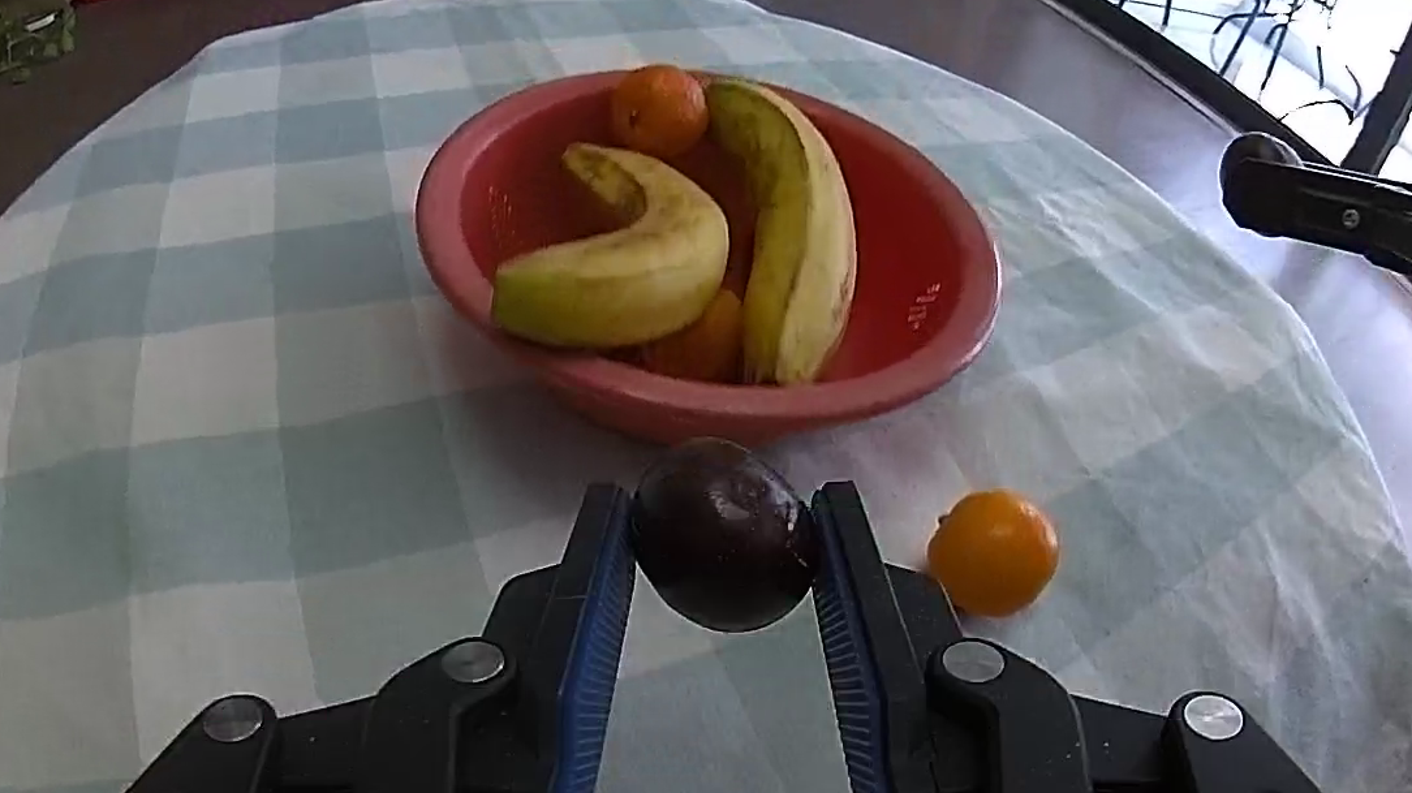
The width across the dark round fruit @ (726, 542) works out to 0.03 m.
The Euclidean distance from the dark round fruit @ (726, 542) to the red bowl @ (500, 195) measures 0.21 m.
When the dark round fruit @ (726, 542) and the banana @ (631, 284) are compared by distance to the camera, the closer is the dark round fruit.
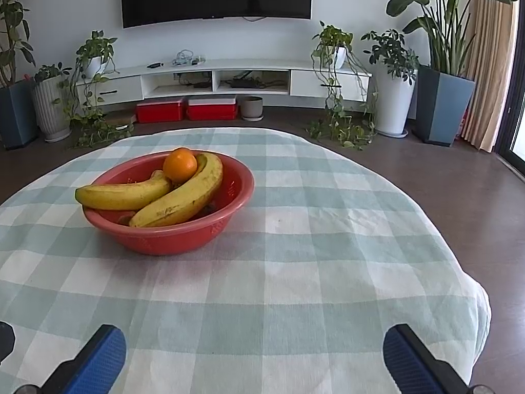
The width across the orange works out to 0.04 m.
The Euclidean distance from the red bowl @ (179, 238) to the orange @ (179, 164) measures 0.10 m.
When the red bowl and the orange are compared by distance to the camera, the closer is the red bowl.
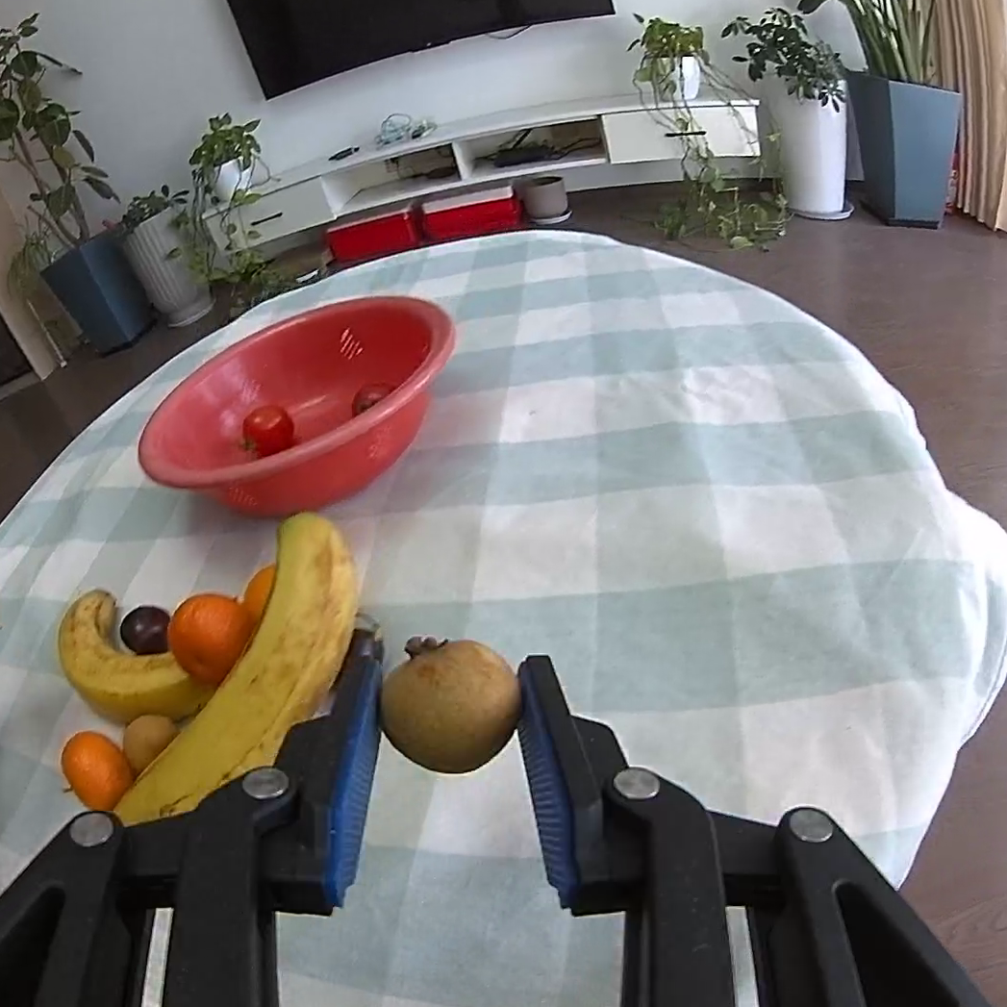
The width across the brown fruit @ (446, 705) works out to 0.03 m.
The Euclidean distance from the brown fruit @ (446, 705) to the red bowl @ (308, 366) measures 0.34 m.
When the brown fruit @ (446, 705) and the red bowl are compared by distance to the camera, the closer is the brown fruit.
